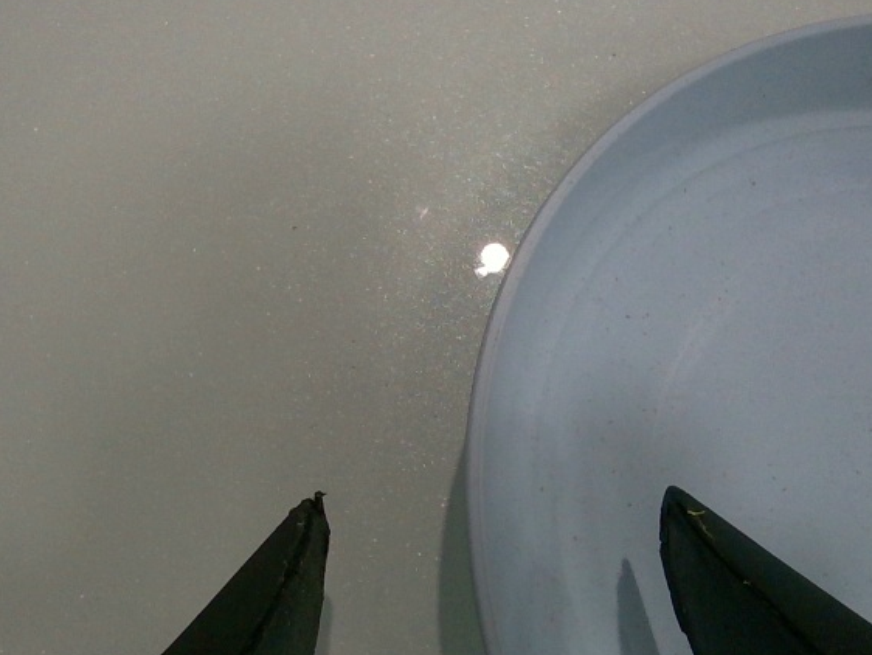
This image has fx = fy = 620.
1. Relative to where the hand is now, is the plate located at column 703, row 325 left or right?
Aligning the TCP with the plate located at column 703, row 325 requires a shift to the right.
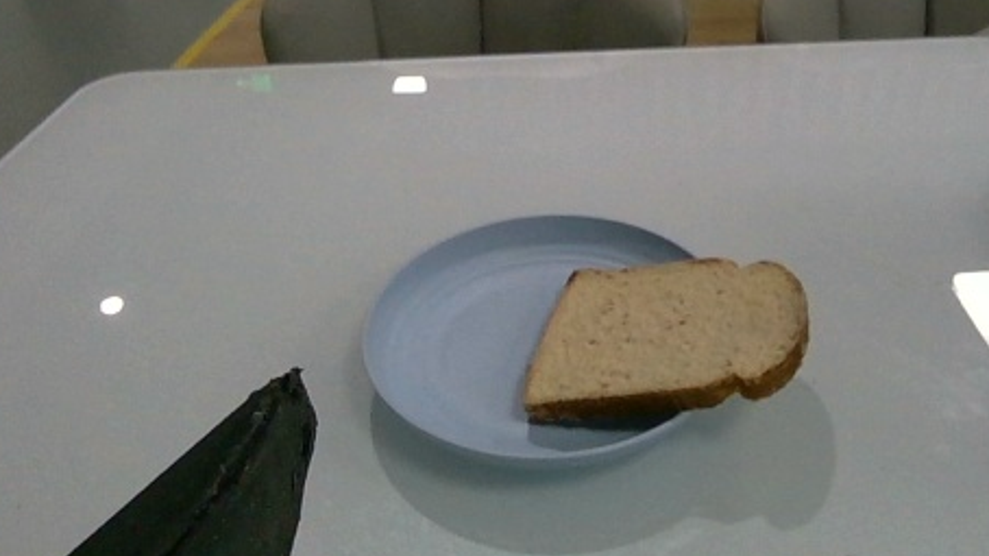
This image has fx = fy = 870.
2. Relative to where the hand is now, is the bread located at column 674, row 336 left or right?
Aligning the TCP with the bread located at column 674, row 336 requires a shift to the right.
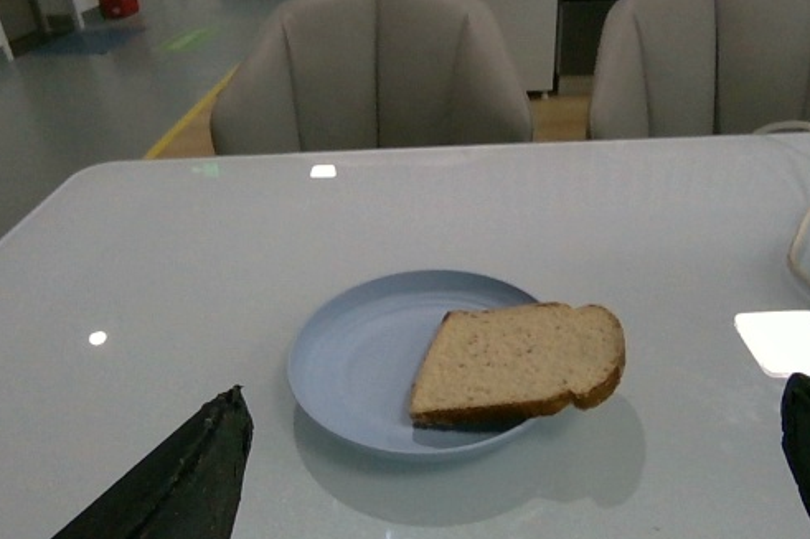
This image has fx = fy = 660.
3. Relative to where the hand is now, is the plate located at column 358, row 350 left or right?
Aligning the TCP with the plate located at column 358, row 350 requires a shift to the left.
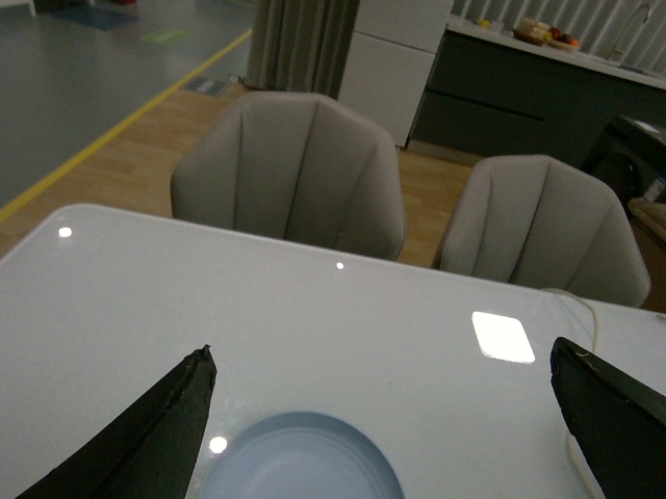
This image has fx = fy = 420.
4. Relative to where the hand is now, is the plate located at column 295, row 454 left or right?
Aligning the TCP with the plate located at column 295, row 454 requires a shift to the left.
